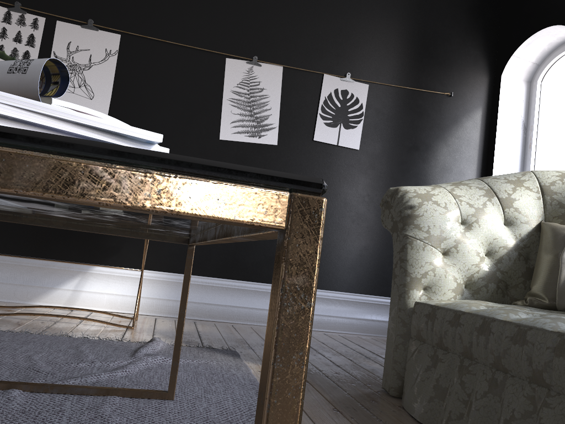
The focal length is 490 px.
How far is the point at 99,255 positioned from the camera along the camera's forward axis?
3.60m

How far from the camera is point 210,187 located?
0.29 metres

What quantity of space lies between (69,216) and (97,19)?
10.3 ft

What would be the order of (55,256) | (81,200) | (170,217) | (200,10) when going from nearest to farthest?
1. (81,200)
2. (170,217)
3. (55,256)
4. (200,10)

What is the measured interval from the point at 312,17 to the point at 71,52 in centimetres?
192

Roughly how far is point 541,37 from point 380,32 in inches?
51.6

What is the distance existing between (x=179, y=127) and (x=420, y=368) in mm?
2639

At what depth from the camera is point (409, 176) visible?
4.20 metres

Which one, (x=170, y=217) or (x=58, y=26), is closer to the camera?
(x=170, y=217)

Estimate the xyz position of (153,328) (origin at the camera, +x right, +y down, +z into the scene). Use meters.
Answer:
(-0.81, 0.67, 3.05)

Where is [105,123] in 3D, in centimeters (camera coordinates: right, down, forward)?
(-20, -11, 55)

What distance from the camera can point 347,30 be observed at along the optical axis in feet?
13.6

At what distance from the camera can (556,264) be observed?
6.38 ft

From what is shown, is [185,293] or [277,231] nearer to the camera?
[277,231]

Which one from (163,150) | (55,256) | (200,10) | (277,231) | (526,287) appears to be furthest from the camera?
(200,10)

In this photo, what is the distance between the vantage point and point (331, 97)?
406cm

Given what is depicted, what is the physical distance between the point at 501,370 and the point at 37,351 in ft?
5.94

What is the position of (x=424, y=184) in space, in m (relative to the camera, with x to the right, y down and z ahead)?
(1.22, -0.33, 4.23)

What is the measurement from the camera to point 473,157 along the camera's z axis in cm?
435

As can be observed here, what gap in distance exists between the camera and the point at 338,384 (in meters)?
2.19

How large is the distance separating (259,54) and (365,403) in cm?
294

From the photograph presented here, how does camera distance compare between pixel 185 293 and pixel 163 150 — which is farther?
pixel 185 293

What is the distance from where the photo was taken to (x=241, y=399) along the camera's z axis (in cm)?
175
